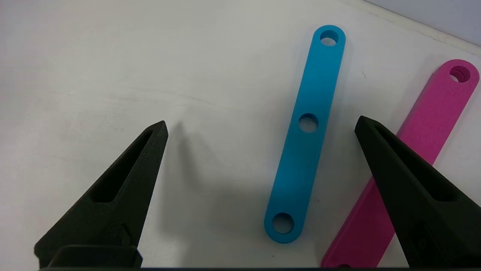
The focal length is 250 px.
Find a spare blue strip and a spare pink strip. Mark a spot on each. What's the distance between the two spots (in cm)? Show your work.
Spare blue strip: at (306, 139), depth ≈ 12.1 cm
Spare pink strip: at (428, 128), depth ≈ 11.8 cm
Offset in the image plane ≈ 5.9 cm
Depth offset = 12.1 − 11.8 = 0.3 cm
Distance = √(offset in the image plane² + depth offset²) = √(5.9² + 0.3²) = 5.9 cm
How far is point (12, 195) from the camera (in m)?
0.138
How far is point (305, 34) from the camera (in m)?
0.145
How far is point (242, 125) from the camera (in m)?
0.134
